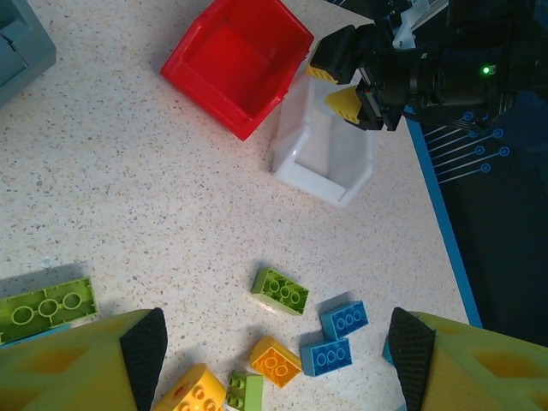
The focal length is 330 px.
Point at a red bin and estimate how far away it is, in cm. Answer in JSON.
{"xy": [235, 64], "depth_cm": 45.9}
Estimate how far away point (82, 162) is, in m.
0.315
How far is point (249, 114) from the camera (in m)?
0.405
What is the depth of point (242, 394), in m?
0.317
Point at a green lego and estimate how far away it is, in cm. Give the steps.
Position in the image: (281, 291)
Edges: (274, 306), (287, 277)
Size in pixels = √((287 − 274)² + (306 − 277)²) = 32 px
Physical size ≈ 3.6 cm
Depth = focal length × physical size / size in pixels = 330 × 3.6 / 32 = 37.1 cm
